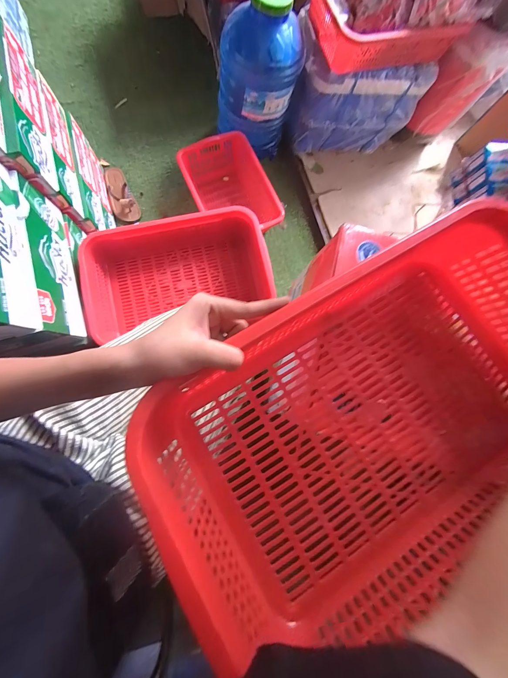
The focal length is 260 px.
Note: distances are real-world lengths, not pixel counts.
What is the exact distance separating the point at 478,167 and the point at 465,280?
379 millimetres

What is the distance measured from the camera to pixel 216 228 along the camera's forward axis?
28.39 inches

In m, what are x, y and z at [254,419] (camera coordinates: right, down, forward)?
(-0.003, 0.092, 0.319)

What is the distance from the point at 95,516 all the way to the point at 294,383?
270mm

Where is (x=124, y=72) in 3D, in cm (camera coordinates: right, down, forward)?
(-56.0, -114.6, 100.4)

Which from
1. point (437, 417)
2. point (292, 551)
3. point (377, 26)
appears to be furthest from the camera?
point (377, 26)

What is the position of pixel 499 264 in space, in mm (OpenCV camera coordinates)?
(290, -91, 331)

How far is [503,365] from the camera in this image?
0.38 meters

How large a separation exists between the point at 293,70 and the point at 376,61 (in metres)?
0.26

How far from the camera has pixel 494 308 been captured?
36.3cm

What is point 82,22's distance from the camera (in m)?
1.00

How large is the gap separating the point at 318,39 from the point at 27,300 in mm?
1138

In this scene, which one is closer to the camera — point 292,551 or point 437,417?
point 292,551

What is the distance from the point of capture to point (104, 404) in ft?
1.32

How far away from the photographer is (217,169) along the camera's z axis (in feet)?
3.31

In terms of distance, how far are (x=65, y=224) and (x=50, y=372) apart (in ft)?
2.06

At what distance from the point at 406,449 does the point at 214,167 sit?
3.650ft

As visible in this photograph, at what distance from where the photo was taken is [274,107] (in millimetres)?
840

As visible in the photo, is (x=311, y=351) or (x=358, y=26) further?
(x=358, y=26)

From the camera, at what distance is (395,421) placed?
0.34 m

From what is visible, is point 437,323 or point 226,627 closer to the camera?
point 226,627

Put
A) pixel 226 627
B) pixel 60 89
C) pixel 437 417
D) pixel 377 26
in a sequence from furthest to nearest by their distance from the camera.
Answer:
pixel 60 89 → pixel 377 26 → pixel 437 417 → pixel 226 627

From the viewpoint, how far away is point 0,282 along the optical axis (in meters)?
0.41
